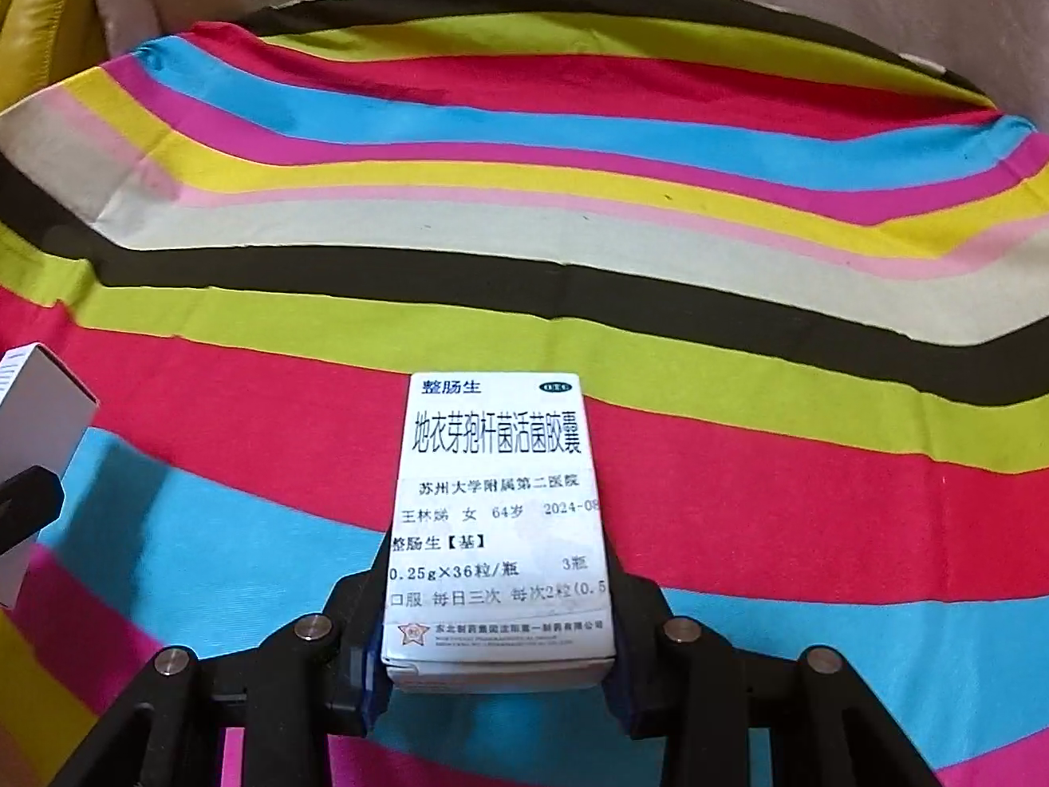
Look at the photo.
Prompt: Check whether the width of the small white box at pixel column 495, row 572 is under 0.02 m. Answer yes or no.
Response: No

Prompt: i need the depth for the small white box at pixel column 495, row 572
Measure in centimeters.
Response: 8.6

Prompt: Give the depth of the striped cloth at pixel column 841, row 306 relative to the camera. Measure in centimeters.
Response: 21.7

